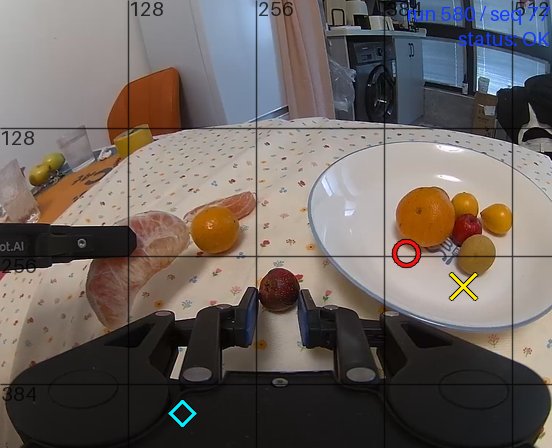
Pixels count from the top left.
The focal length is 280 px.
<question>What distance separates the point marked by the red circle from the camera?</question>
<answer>18.0 cm</answer>
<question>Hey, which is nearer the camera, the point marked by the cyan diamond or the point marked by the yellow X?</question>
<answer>the point marked by the cyan diamond</answer>
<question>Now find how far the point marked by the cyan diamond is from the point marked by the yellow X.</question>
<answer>17.4 cm</answer>
